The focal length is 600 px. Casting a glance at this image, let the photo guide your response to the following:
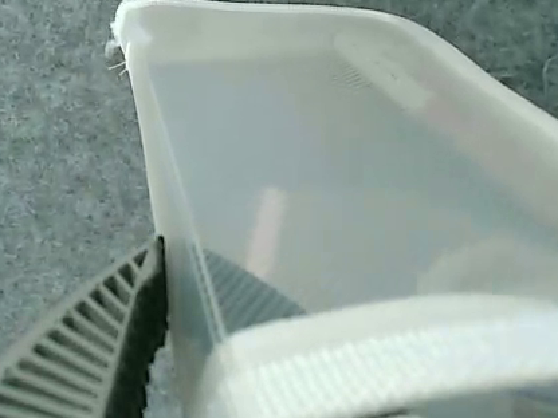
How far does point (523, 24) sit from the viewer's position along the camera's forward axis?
0.972 ft

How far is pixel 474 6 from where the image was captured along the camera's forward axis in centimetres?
29.1

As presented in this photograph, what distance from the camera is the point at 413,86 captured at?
0.920ft

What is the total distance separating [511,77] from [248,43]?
0.418 ft

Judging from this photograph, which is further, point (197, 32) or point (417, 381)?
point (197, 32)

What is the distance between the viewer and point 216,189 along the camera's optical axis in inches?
10.00

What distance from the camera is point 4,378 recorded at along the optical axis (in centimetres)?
9.0

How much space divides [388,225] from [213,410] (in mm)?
189

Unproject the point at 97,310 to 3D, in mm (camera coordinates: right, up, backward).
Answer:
(-33, -18, -108)

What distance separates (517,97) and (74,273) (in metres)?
0.22

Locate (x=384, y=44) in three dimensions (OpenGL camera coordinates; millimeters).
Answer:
(48, 75, -279)

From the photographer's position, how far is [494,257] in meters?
0.27

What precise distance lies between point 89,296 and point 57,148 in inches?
6.37

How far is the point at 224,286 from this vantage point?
0.12m

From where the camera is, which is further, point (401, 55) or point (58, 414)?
point (401, 55)

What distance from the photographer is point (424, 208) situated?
272 mm

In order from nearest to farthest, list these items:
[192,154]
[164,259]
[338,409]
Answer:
[338,409], [164,259], [192,154]
